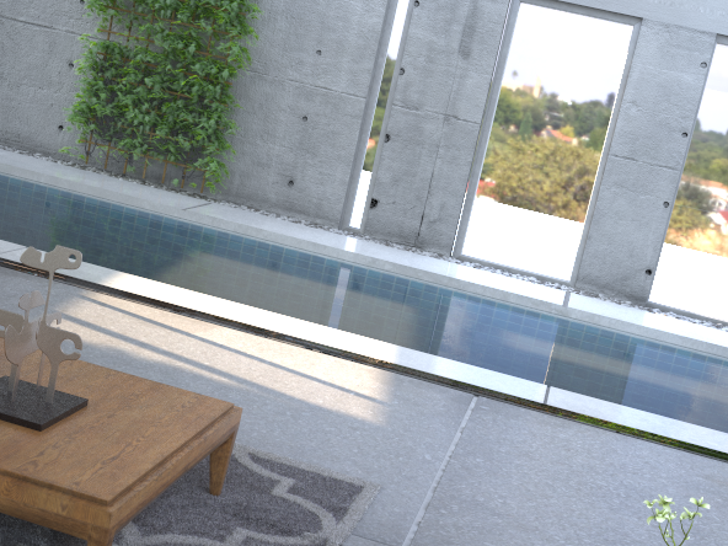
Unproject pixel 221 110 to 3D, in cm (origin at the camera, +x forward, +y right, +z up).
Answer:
(1015, -132, 152)

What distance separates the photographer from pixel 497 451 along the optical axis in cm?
506

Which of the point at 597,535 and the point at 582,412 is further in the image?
the point at 582,412

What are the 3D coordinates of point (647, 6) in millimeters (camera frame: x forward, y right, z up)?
(9427, 2482, 2331)

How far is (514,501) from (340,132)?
6177 mm

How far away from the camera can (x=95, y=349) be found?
527 cm

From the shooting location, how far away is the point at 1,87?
10.9m

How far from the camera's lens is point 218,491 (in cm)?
391

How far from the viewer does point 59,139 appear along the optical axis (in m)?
10.8

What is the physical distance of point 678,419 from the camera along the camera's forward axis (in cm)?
652

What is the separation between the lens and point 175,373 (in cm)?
518

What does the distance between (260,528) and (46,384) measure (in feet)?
2.83

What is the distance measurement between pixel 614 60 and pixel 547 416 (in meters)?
4.82

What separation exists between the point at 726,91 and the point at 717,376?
2861 millimetres

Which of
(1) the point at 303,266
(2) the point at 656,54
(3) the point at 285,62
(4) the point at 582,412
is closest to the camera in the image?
(4) the point at 582,412

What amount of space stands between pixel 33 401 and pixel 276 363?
2.33 metres

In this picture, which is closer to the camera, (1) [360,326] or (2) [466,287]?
(1) [360,326]

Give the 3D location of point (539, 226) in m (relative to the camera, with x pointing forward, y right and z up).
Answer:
(9.98, 1.61, 0.42)

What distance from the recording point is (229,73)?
10.2 metres

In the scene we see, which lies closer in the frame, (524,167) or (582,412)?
(582,412)

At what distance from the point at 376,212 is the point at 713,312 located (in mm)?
3202

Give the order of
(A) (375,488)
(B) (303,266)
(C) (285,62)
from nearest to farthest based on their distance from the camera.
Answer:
(A) (375,488)
(B) (303,266)
(C) (285,62)

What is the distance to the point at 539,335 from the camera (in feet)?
26.3
